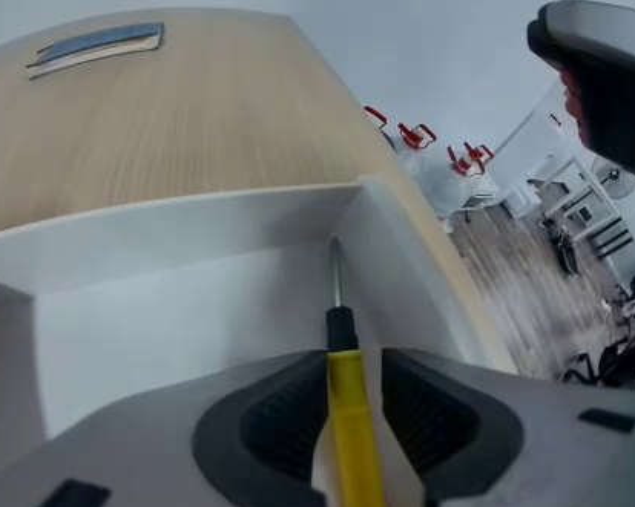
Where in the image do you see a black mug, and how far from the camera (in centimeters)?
I'd need a view that shows the black mug, and this one doesn't.
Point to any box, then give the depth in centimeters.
column 151, row 317, 11.3 cm
